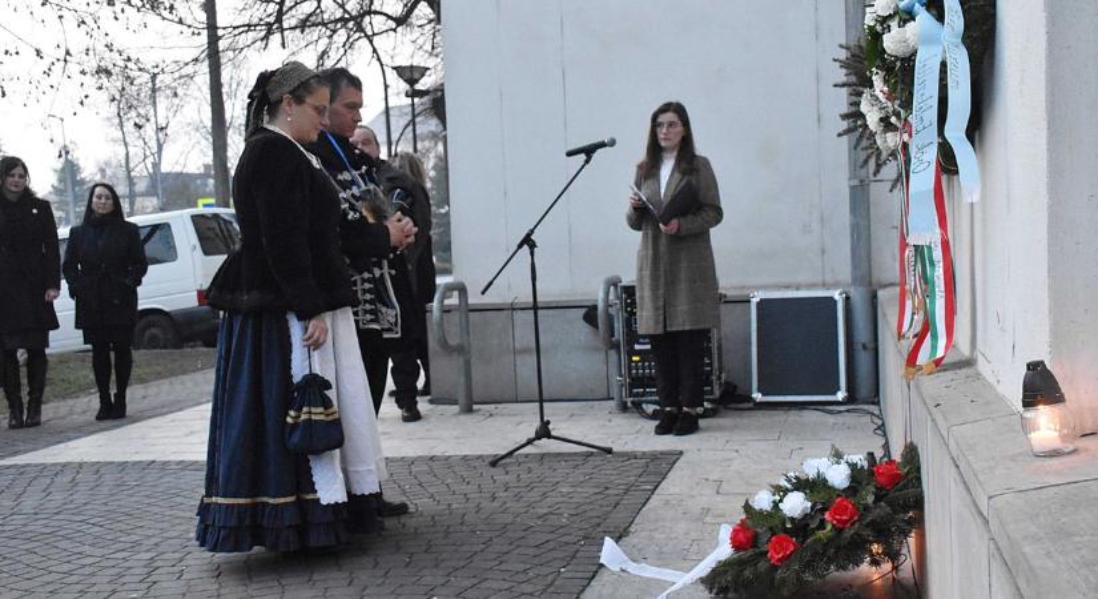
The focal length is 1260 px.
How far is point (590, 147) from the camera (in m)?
6.715
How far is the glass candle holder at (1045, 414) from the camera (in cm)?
209.2
